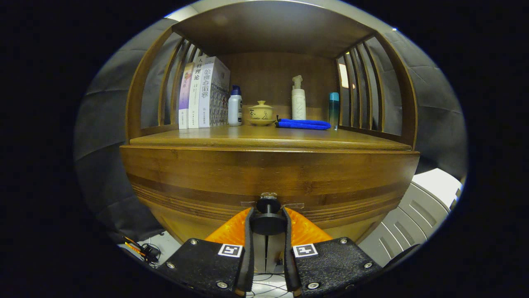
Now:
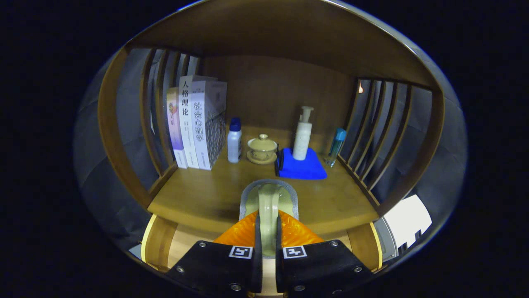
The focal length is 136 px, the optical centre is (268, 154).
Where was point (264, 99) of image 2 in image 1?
[261, 81]
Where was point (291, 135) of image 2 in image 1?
[289, 109]
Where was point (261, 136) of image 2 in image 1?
[259, 102]
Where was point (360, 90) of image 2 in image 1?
[341, 66]
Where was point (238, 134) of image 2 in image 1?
[238, 97]
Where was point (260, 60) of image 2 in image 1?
[255, 54]
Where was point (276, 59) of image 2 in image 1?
[266, 53]
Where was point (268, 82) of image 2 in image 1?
[263, 68]
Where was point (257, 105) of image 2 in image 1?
[255, 86]
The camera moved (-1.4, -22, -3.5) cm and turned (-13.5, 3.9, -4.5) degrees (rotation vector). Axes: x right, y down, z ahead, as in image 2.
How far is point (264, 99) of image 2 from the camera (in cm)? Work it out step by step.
In image 1: (261, 81)
Lens distortion: too large to triangulate
Depth ~ 39.5 cm
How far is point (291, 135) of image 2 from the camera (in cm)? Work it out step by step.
In image 1: (289, 109)
Lens distortion: too large to triangulate
Depth ~ 46.7 cm
